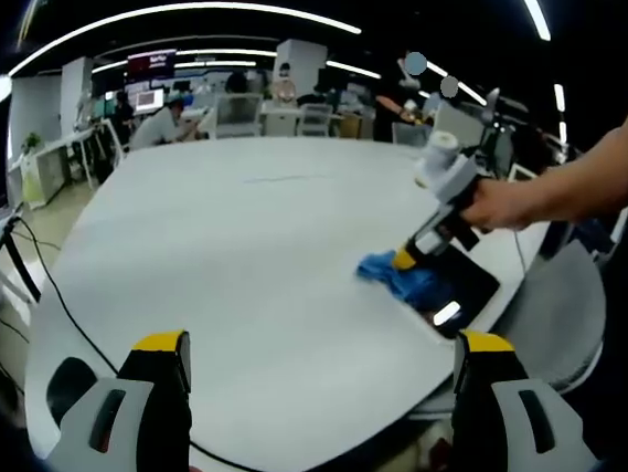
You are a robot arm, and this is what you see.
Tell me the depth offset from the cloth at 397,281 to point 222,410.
-15.3 centimeters, approximately.

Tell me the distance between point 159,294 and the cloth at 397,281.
Just about 33.5 centimeters.

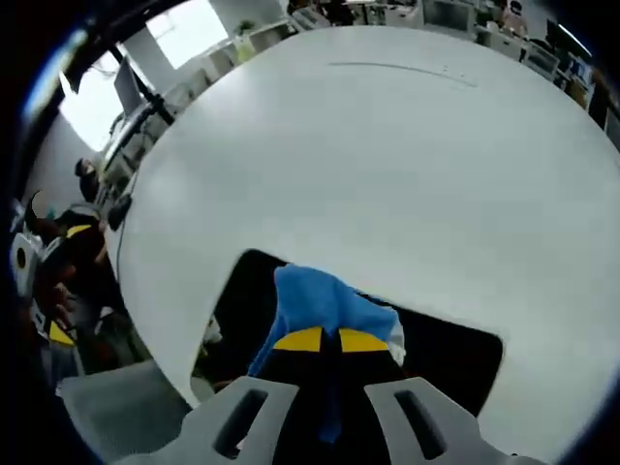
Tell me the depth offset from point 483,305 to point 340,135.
9.9 centimeters, approximately.

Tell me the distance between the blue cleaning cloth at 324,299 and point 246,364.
Just about 8.8 centimeters.

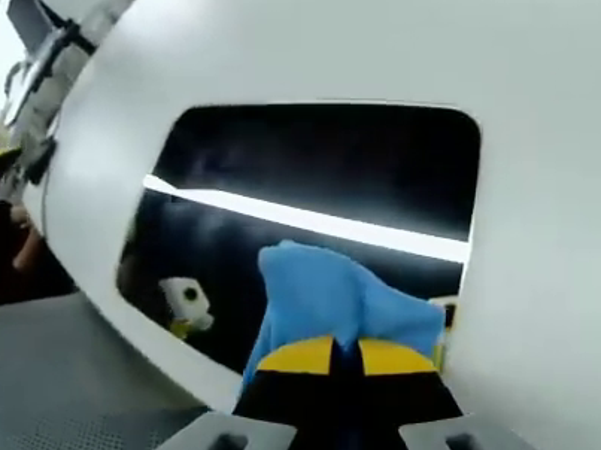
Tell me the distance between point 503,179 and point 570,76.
Just about 8.8 centimeters.

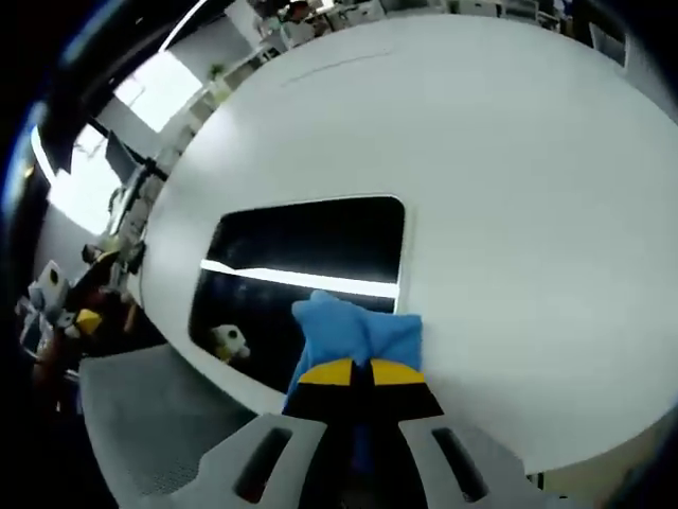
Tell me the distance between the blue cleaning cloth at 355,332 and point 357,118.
Just about 23.4 centimeters.

